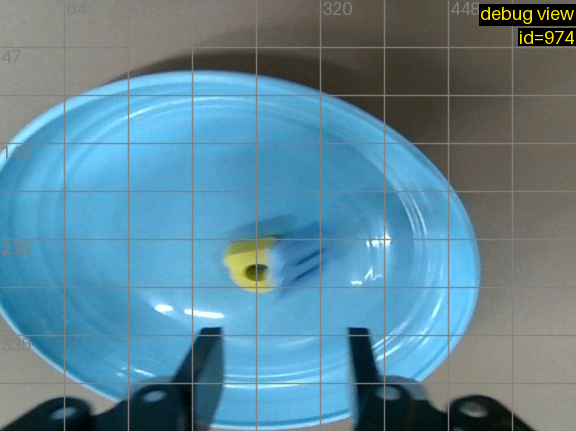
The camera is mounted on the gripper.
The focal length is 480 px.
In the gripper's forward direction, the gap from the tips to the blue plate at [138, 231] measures 0.038 m.
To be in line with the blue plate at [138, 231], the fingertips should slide 0.063 m to the left.
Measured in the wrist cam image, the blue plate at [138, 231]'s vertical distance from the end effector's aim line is 0.035 m up.
